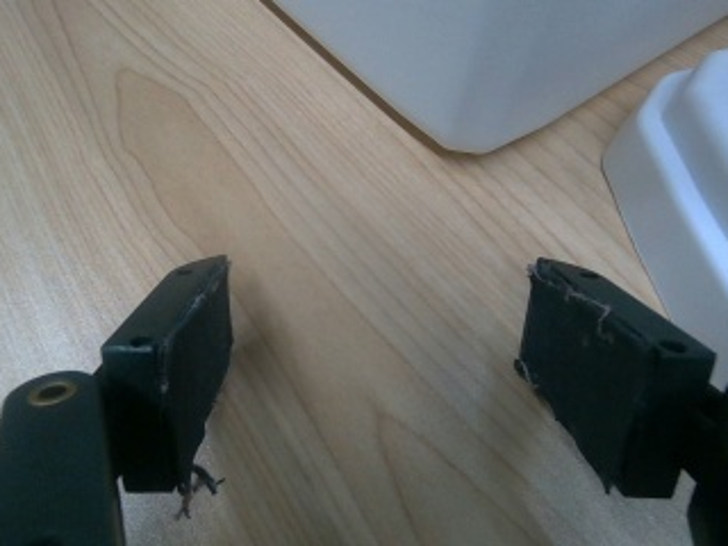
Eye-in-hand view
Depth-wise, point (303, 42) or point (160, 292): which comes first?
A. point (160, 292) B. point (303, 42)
A
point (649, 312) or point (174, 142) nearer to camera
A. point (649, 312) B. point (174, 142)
A
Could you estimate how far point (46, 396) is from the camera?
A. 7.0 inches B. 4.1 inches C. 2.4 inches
C
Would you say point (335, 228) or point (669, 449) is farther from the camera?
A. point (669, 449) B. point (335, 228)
B
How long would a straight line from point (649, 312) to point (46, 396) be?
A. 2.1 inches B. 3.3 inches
B
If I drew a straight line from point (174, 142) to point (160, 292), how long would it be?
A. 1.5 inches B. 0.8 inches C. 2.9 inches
C
